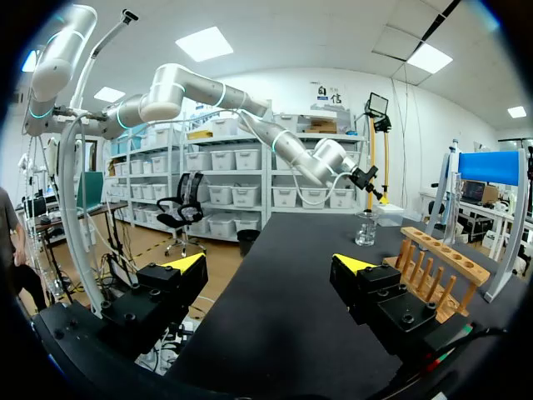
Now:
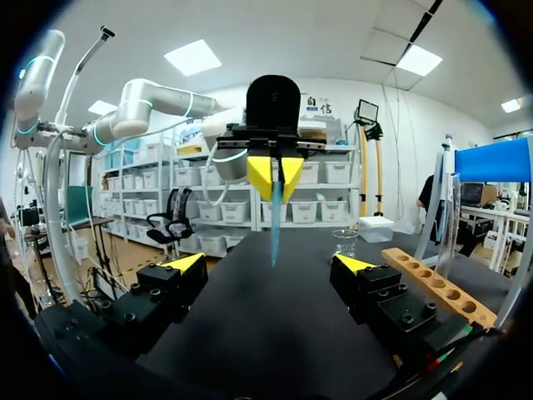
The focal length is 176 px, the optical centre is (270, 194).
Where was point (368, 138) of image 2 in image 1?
[377, 130]
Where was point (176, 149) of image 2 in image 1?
[187, 134]
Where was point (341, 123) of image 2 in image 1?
[350, 114]
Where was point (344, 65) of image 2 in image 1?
[355, 57]
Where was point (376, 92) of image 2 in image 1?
[385, 85]
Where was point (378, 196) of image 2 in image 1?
[384, 186]
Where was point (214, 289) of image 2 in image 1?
[262, 263]
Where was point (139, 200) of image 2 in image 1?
[147, 185]
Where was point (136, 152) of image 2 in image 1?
[144, 137]
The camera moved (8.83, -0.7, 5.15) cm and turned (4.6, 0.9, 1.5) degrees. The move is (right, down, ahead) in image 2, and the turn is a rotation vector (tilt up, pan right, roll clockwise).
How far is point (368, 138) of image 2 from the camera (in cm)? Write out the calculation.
Match in image 1: (377, 130)
Lens distortion: too large to triangulate
Estimated depth ≈ 192.0 cm
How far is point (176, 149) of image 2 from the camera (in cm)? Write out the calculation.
Match in image 1: (187, 134)
Lens distortion: too large to triangulate
Estimated depth ≈ 217.5 cm
